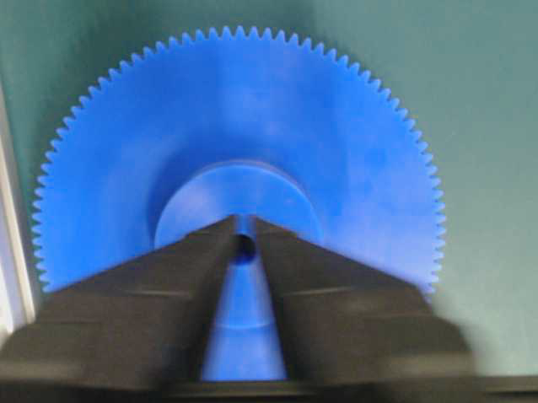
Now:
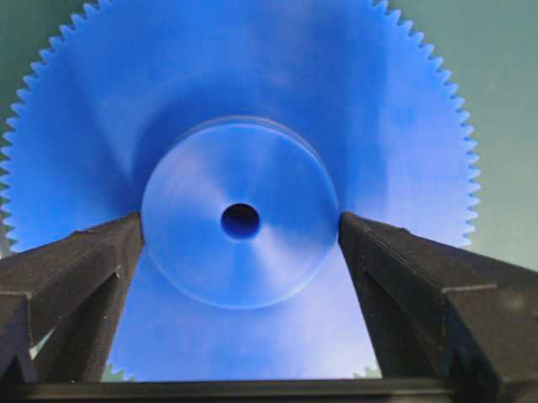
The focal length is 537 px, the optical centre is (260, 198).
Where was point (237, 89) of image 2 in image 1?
[236, 138]
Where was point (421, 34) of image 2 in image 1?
[388, 91]
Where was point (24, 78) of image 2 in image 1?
[58, 131]
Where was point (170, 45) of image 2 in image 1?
[180, 102]
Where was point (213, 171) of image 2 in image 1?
[216, 205]
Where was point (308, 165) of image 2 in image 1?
[296, 199]
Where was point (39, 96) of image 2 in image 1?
[70, 145]
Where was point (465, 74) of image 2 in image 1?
[427, 123]
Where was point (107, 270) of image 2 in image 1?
on the gripper
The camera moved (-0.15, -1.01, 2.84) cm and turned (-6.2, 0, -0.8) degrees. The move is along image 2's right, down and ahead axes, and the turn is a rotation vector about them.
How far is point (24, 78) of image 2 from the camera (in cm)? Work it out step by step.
Match in image 1: (58, 131)
Lens distortion: small
With the camera's turn undone = (58, 131) rotated by (6.2, 0, 0.8) degrees = (55, 68)
Shift in x = 55 - 24 = 31 px
Pixels from centre = 55 - 260 = -205 px
Depth = (focal length * move right - pixels from centre * move ahead) / shift = (537 * (-0.15) - (-205) * 2.84) / 31 = (-80.55 - (-582.2)) / 31 = 501.65 / 31 = 16.2 cm
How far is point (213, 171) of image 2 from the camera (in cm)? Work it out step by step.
Match in image 1: (216, 205)
Lens distortion: small
With the camera's turn undone = (216, 205) rotated by (6.2, 0, 0.8) degrees = (216, 146)
Shift in y = 146 - 171 = -25 px
Pixels from centre = 146 - 198 = -52 px
Depth = (focal length * move down - pixels from centre * move ahead) / shift = (537 * (-1.01) - (-52) * 2.84) / (-25) = (-542.37 - (-147.68)) / (-25) = -394.69 / (-25) = 15.8 cm
